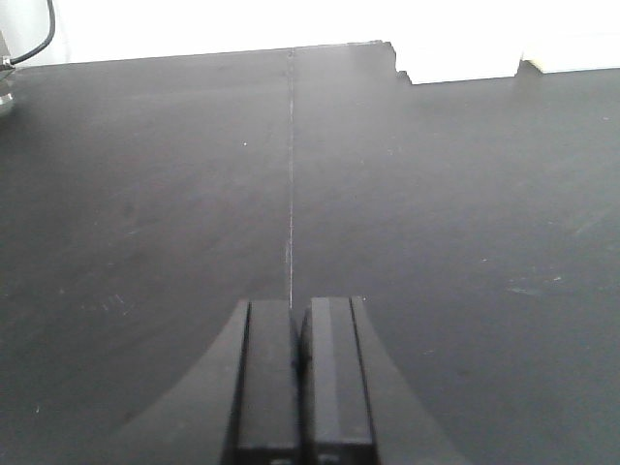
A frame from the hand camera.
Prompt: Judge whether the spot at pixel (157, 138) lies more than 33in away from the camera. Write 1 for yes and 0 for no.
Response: 0

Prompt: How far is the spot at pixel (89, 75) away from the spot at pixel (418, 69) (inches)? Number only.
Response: 18.9

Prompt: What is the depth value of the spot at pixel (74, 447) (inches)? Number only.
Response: 9.6

